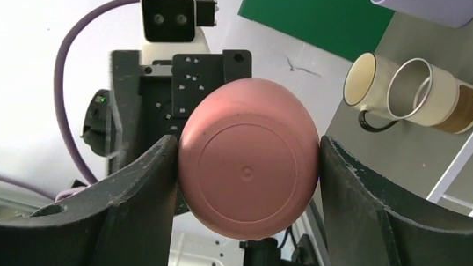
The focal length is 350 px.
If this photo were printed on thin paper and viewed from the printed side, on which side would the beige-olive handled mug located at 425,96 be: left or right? right
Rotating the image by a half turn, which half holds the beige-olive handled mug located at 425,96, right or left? left
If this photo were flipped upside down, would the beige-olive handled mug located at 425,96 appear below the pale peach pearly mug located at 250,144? yes
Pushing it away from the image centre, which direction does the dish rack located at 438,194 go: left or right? right
